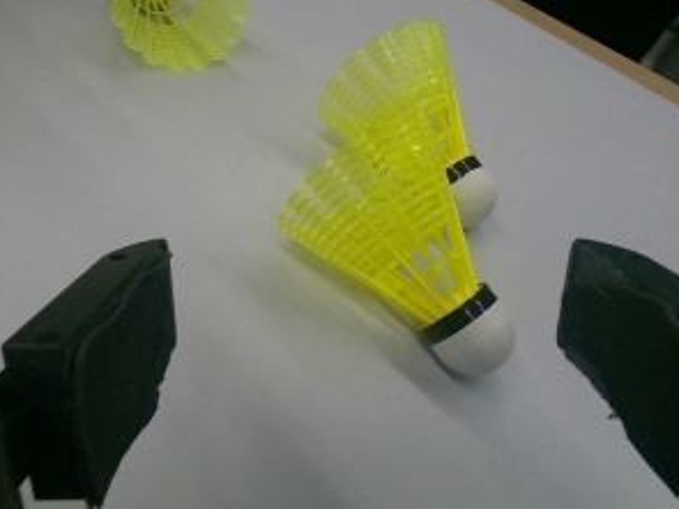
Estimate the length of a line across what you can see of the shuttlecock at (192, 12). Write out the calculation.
Actual span: about 6.2 cm
Endpoints: (111, 12), (245, 12)
Span in the image = 245 - 111 = 134 px
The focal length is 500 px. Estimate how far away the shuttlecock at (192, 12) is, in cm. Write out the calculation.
Distance from the camera = focal length * actual span / span in the image = 500 * 6.2 / 134 = 23.1 cm
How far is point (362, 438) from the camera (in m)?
0.15
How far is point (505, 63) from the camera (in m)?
0.33
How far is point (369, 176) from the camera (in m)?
0.14
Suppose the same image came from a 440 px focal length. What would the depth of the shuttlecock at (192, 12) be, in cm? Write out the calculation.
Distance from the camera = focal length * actual span / span in the image = 440 * 6.2 / 134 = 20.4 cm
